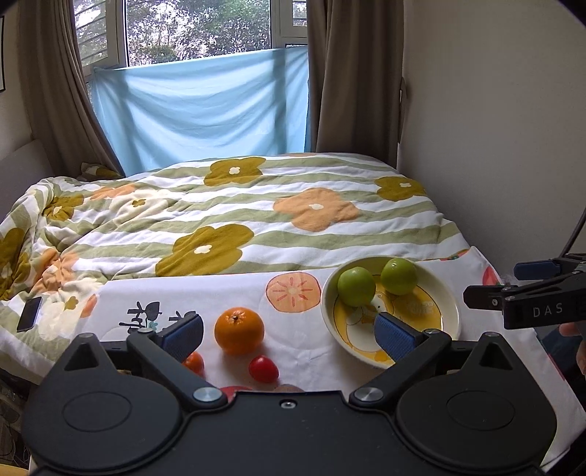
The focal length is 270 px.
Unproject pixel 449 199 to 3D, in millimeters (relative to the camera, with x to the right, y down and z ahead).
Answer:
(723, -244, 1057)

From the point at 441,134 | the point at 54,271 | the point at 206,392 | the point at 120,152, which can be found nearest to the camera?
the point at 206,392

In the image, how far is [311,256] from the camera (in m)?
0.750

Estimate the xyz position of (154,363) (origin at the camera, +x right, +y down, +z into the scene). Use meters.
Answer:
(-0.042, 0.034, 0.074)

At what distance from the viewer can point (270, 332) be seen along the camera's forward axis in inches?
13.84

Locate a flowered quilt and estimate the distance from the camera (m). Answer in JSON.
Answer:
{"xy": [234, 220], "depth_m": 0.882}

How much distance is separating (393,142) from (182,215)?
1189 millimetres

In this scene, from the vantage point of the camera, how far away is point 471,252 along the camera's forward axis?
1.424 feet

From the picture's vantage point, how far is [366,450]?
0.142ft

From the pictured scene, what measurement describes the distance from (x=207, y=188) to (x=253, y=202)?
26.6cm

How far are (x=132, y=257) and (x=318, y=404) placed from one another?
2.851ft

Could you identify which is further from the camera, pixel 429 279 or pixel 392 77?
pixel 392 77

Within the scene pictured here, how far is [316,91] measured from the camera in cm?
129.8

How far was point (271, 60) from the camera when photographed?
124.7 cm

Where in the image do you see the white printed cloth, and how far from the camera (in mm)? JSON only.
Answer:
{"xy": [304, 352], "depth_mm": 327}

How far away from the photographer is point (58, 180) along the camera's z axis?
41.78 inches

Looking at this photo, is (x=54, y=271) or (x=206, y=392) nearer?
(x=206, y=392)

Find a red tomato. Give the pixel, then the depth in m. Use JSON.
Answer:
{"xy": [263, 369], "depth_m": 0.287}

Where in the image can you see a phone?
[29, 314]

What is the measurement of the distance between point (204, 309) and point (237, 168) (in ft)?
3.088

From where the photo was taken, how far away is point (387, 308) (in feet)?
1.212
